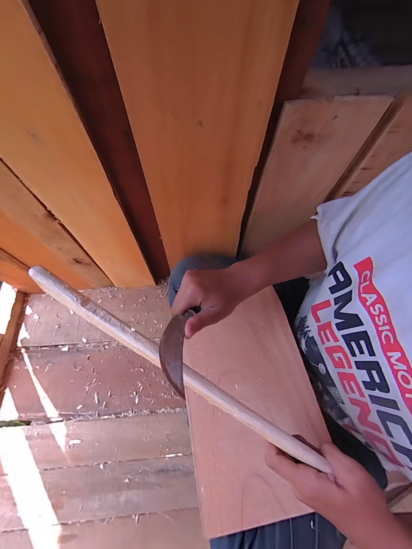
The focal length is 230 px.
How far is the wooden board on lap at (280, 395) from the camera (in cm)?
37.4
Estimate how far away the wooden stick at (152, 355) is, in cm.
23.4
